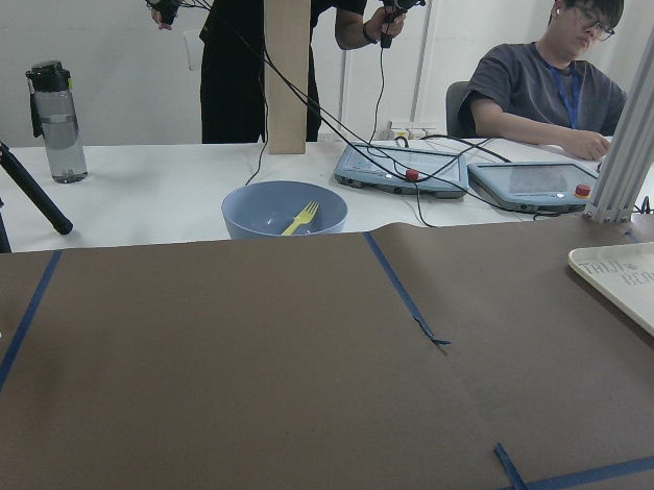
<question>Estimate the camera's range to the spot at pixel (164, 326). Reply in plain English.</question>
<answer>Around 48.9 centimetres.</answer>
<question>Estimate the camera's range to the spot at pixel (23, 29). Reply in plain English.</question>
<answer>Around 201.2 centimetres.</answer>
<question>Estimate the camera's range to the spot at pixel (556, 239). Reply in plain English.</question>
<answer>Around 70.2 centimetres.</answer>
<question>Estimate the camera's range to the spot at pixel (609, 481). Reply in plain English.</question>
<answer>Around 37.1 centimetres.</answer>
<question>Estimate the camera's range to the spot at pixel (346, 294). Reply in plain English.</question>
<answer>Around 55.5 centimetres.</answer>
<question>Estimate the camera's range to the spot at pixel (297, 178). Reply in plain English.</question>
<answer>Around 108.9 centimetres.</answer>
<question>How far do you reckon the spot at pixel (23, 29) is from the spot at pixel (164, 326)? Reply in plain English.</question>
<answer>The distance is about 211.9 centimetres.</answer>
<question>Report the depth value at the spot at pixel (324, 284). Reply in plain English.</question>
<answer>57.0 centimetres, roughly.</answer>
